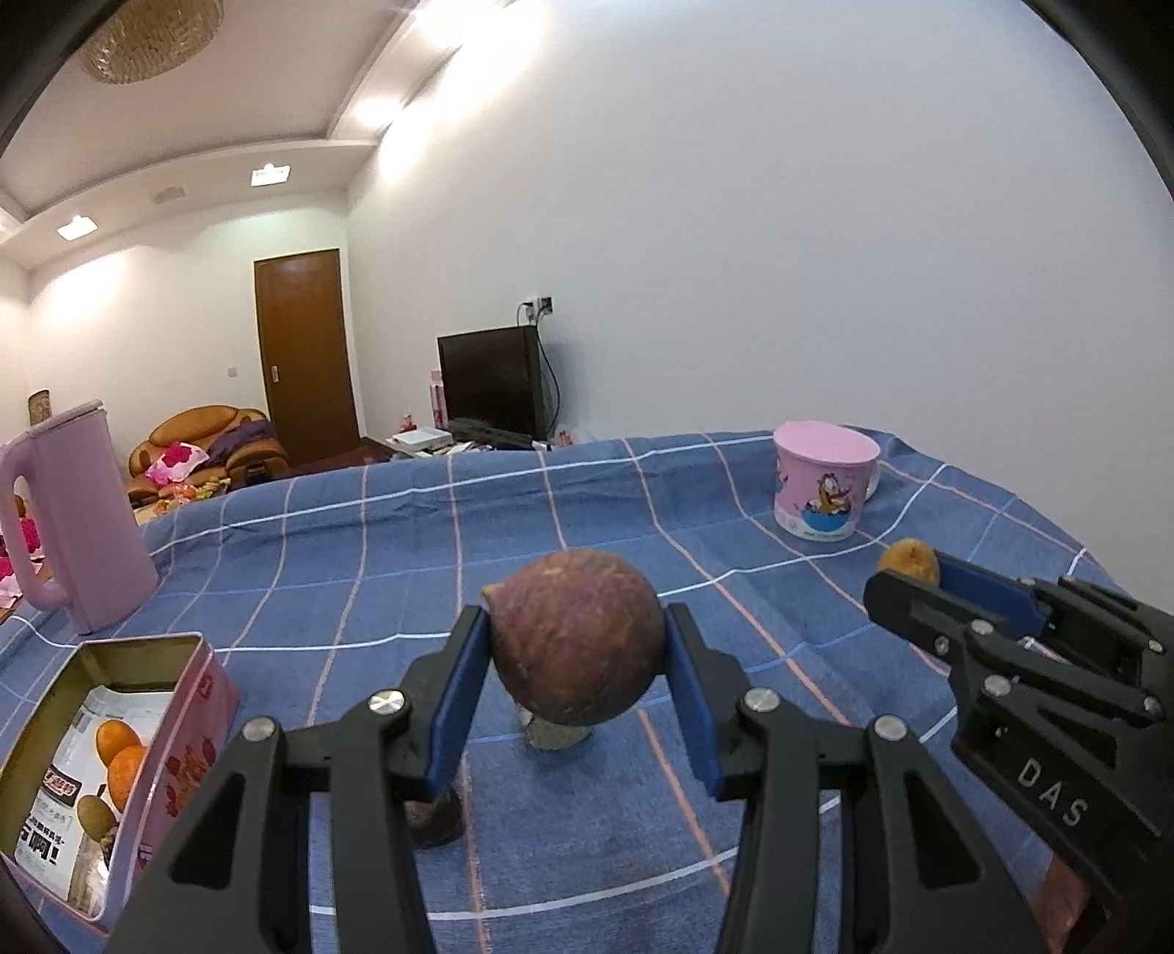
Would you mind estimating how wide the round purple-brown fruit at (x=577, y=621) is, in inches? 1.7 inches
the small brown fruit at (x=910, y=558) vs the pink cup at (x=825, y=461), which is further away The pink cup
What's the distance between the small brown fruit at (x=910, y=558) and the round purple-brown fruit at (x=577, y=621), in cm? 11.2 centimetres
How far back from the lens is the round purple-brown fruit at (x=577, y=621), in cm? 9.8 centimetres
